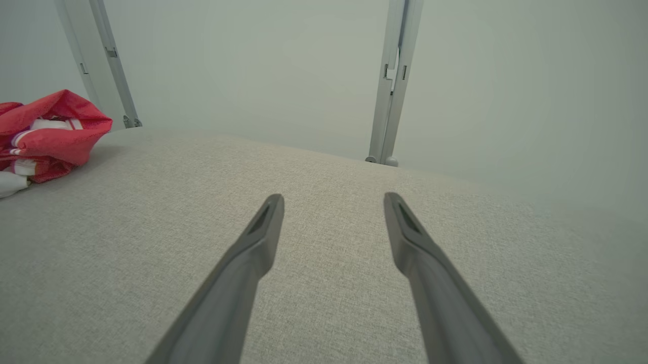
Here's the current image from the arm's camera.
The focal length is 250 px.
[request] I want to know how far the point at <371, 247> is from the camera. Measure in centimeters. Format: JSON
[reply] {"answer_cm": 25.9}
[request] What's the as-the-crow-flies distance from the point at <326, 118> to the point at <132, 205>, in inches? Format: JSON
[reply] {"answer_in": 22.4}
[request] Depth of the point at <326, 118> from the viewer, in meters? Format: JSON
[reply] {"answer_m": 0.768}
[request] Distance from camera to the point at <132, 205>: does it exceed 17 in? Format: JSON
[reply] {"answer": false}
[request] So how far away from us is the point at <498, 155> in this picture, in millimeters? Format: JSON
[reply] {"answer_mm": 657}
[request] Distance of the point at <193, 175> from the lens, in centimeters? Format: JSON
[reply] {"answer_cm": 36.9}
